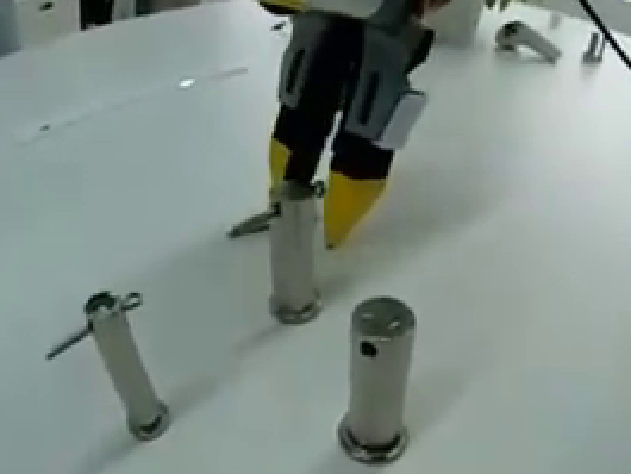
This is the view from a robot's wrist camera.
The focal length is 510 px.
### What's the distance to the point at x=141, y=17 from the camera position, in centimeters?
103.0

### Which is further into the scene, the point at x=72, y=146 or the point at x=108, y=46?
point at x=108, y=46

### What's the camera depth reading for the point at x=132, y=94, in centimeters?
53.9

### Identify whichever of the point at x=536, y=346 and the point at x=265, y=144 lies farther from the camera.
point at x=265, y=144

